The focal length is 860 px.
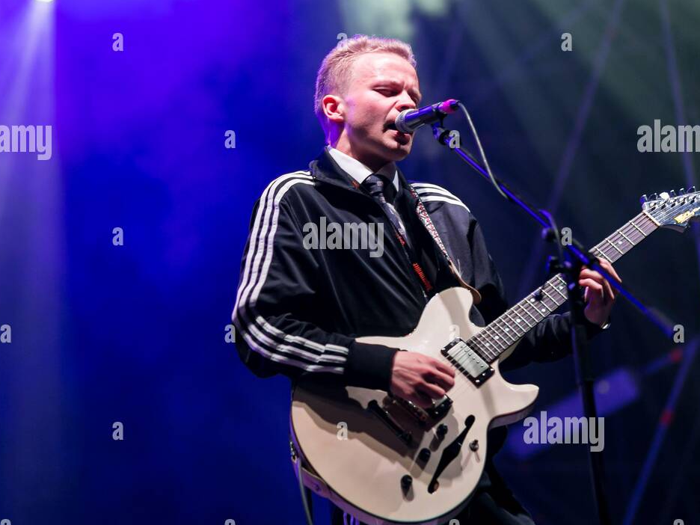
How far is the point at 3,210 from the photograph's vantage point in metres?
4.17

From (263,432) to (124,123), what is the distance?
1.65 meters

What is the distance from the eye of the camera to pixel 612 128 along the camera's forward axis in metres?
4.37

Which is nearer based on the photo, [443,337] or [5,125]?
[443,337]

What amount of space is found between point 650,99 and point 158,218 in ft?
8.28

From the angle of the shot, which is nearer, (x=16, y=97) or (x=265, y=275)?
(x=265, y=275)

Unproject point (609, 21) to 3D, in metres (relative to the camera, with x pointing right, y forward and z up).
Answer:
(1.31, 4.41, 1.22)

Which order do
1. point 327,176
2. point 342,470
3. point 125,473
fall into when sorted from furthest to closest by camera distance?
1. point 125,473
2. point 327,176
3. point 342,470

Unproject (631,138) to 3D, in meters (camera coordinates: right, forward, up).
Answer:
(1.41, 4.36, 0.62)

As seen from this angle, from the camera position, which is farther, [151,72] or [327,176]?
[151,72]

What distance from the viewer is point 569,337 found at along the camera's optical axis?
301cm

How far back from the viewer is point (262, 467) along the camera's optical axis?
4154 millimetres

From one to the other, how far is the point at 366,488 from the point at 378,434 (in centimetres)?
18

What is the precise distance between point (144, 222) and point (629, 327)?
2.46 m

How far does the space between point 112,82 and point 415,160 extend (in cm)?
153

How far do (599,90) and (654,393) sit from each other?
153 centimetres

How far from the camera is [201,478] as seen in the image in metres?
4.09

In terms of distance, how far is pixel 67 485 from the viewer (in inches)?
159

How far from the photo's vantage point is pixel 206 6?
4.28 metres

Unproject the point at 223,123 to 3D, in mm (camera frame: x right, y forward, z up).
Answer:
(-621, 4261, 683)

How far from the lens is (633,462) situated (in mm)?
4203

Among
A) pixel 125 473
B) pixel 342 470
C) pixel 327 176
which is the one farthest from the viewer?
pixel 125 473

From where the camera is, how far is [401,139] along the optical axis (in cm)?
318
